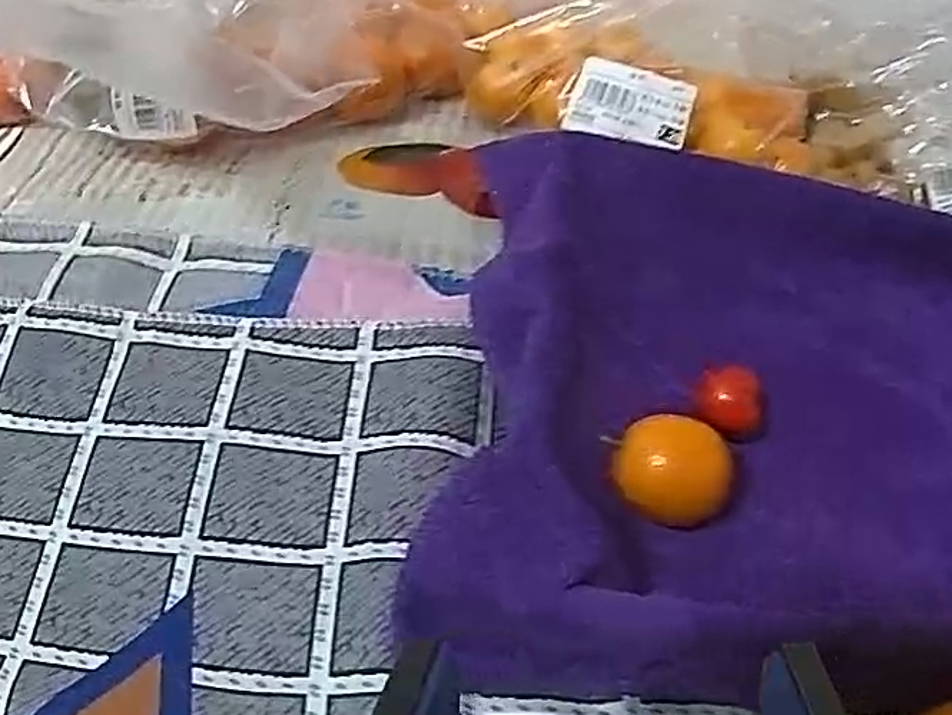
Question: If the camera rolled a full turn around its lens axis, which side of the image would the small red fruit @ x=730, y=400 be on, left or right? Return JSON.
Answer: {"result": "right"}

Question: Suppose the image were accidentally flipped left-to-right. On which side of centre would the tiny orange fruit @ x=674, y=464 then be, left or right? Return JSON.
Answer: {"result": "left"}

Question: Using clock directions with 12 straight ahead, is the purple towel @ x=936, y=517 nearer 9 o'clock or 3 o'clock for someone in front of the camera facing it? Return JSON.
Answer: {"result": "9 o'clock"}

